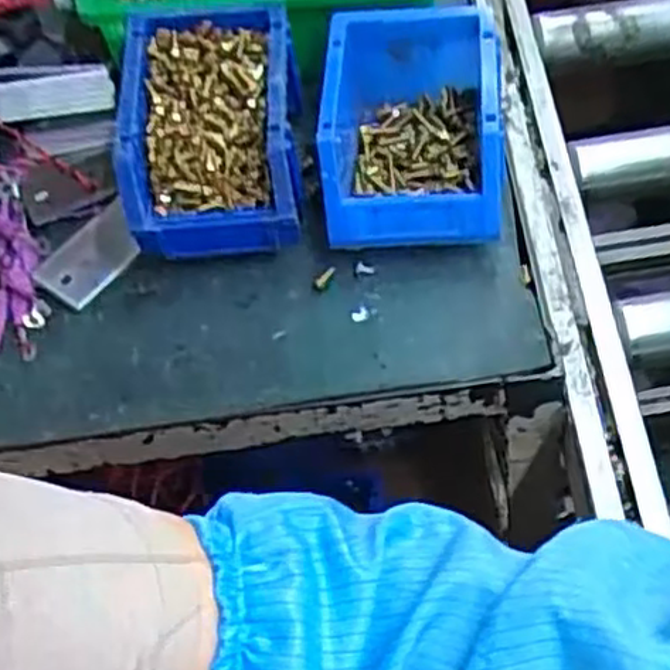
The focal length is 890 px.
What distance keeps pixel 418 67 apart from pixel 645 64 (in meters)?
0.261

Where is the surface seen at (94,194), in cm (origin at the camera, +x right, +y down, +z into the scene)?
(-15.4, -9.0, 62.4)

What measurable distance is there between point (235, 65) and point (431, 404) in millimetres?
255

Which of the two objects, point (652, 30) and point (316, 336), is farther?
point (652, 30)

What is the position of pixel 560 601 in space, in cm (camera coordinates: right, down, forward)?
(7.3, 8.7, 27.6)

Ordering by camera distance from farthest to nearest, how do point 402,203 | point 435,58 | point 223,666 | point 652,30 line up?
1. point 652,30
2. point 435,58
3. point 402,203
4. point 223,666

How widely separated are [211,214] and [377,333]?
12.3 cm

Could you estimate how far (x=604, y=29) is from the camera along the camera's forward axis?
0.748 m

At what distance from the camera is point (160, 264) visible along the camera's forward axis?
0.590 meters

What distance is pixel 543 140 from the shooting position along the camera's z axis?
25.58 inches

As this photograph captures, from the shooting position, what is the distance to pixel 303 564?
29.1 cm

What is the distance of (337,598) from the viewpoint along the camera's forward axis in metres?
0.293

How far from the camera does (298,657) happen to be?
271 millimetres

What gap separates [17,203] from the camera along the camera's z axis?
0.633 meters

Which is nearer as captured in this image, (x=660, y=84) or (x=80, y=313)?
(x=80, y=313)

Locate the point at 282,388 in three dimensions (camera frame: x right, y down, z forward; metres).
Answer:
(-0.030, 0.032, 0.532)

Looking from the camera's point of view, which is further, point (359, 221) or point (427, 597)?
point (359, 221)

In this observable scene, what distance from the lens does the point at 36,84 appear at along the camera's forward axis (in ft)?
2.226

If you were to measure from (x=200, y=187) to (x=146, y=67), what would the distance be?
3.57 inches

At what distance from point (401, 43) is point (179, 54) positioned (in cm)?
14.3

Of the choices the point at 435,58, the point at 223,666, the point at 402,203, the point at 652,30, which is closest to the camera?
the point at 223,666

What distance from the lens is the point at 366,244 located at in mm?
562

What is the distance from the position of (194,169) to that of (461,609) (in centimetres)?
36.2
